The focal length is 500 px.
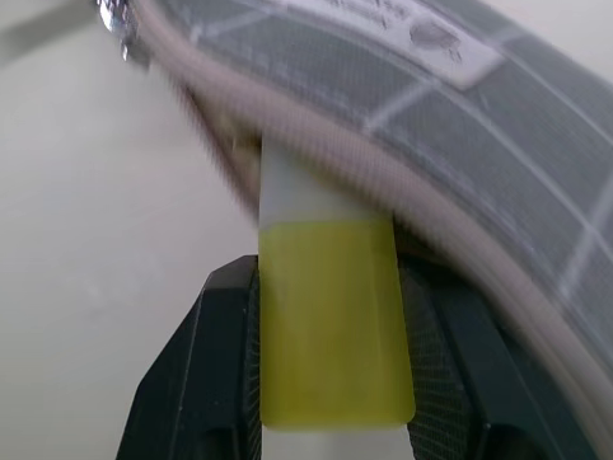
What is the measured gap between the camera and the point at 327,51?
90 mm

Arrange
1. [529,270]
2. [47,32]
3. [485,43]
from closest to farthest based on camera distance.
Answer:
[529,270] < [485,43] < [47,32]

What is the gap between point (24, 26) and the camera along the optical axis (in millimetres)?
173

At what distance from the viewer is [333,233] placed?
84mm

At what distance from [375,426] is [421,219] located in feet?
0.106

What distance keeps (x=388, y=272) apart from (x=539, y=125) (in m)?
0.041

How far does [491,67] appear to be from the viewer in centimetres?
9.8

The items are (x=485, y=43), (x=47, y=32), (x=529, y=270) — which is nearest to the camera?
(x=529, y=270)

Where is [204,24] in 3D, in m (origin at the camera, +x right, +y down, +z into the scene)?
(-0.018, -0.037, 0.089)

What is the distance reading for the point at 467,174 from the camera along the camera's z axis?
0.256ft

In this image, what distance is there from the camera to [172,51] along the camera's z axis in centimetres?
8.5

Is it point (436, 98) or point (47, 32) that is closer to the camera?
point (436, 98)

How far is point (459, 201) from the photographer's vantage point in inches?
2.98

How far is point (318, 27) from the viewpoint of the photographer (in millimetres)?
94

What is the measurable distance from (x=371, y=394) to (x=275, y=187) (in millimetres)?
37

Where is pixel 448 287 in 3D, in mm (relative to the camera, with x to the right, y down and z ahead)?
(21, 9, 76)

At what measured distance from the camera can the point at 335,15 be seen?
0.320 ft

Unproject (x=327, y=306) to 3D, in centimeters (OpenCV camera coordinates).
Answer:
(0.3, 1.2, 8.1)

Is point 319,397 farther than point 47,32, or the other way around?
point 47,32

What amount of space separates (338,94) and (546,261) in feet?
0.133

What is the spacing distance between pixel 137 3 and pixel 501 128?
0.069 m

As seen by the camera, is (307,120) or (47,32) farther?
(47,32)
